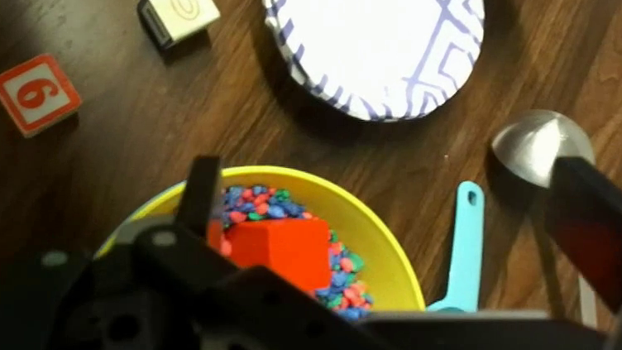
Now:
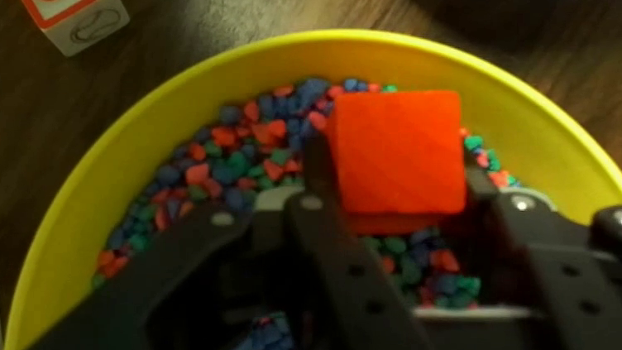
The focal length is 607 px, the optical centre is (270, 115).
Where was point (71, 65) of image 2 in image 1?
[29, 145]
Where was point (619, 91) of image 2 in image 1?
[400, 172]
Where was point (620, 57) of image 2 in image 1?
[403, 150]
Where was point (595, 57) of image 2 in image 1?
[389, 150]
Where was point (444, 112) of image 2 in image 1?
[322, 232]
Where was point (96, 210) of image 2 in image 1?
hidden
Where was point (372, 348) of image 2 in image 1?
on the gripper
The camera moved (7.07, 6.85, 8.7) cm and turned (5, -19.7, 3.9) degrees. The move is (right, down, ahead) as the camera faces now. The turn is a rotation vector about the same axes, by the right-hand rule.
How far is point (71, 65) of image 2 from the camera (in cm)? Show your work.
Same point in image 1: (29, 145)
Lens distortion: small
Without the rotation = (29, 145) rotated by (-5, 19.7, -3.9) degrees = (252, 203)
Shift in x = 252 - 71 = 181 px
Pixels from centre = 252 - 270 = -18 px
Depth = (focal length × move right - pixels from centre × move ahead) / shift = (607 × 7.07 - (-18) × 8.7) / 181 = (4291.49 - (-156.6)) / 181 = 4448.09 / 181 = 24.6 cm
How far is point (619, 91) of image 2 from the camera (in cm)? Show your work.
Same point in image 1: (400, 172)
Lens distortion: small
Without the rotation = (400, 172) rotated by (-5, 19.7, -3.9) degrees = (656, 221)
Shift in y = 221 - 91 = 130 px
Pixels from centre = 221 - 115 = 106 px
Depth = (focal length × move down - pixels from centre × move ahead) / shift = (607 × 6.85 - 106 × 8.7) / 130 = (4157.95 - 922.2) / 130 = 3235.75 / 130 = 24.9 cm
